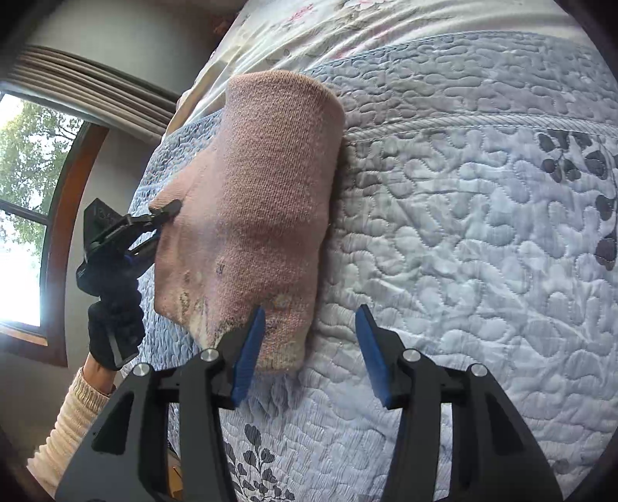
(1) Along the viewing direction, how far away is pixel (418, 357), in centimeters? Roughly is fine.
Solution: 7 cm.
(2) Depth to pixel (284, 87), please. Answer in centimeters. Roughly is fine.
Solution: 16 cm.
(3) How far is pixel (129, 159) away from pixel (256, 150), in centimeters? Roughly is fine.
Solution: 135 cm.
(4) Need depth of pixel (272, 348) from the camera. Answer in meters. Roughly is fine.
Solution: 0.17 m.
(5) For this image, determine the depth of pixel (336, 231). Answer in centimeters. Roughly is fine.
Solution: 22 cm.
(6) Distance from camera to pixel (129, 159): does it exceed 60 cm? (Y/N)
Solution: Y.
